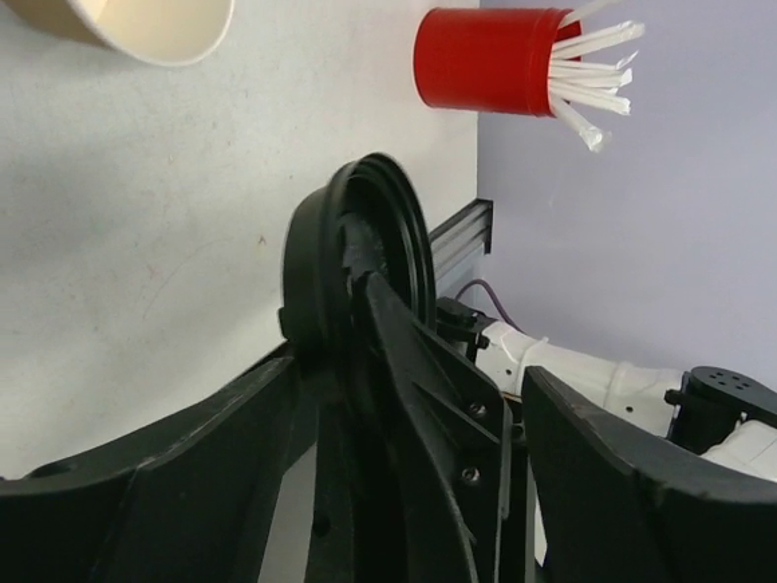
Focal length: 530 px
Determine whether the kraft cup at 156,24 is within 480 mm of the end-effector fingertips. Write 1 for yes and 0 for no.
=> 1
